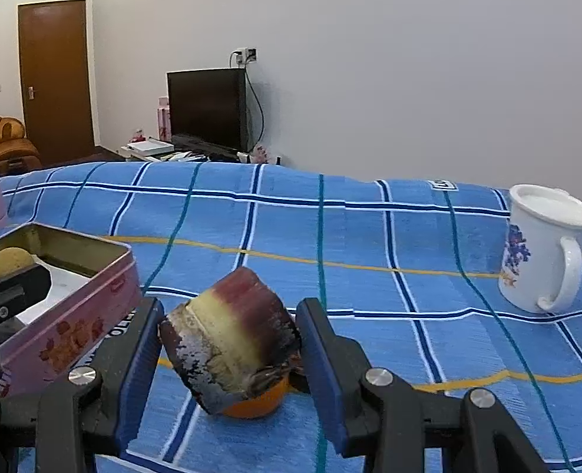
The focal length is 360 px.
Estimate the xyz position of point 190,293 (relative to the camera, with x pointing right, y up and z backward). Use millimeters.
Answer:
(-85, -49, -299)

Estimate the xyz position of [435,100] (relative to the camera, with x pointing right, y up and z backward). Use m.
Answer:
(0.543, 0.478, -1.185)

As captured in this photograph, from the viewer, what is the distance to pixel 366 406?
75 millimetres

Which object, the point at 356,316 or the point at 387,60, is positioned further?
the point at 387,60

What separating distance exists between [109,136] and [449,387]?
4198 mm

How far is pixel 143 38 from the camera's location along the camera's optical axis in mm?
2516

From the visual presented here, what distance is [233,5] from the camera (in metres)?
1.72

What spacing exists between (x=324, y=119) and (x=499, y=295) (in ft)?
4.53

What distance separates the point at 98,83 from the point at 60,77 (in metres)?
0.49

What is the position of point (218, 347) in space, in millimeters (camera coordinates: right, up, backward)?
(-20, -32, -98)

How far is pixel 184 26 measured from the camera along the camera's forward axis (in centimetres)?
208.0

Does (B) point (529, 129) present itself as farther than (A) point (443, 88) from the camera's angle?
No

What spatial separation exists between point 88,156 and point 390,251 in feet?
14.82

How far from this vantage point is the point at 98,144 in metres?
3.95

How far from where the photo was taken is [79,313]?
0.21 meters

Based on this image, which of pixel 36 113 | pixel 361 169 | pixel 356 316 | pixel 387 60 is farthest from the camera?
pixel 36 113

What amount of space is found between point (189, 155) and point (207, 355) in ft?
6.96

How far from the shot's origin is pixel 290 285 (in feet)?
1.05

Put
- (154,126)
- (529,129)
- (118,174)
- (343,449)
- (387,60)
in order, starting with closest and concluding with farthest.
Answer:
(343,449)
(118,174)
(529,129)
(387,60)
(154,126)

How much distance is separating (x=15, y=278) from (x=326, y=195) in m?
0.33

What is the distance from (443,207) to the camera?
0.39 meters

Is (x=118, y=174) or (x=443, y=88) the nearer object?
(x=118, y=174)

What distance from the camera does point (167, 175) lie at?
0.43 m
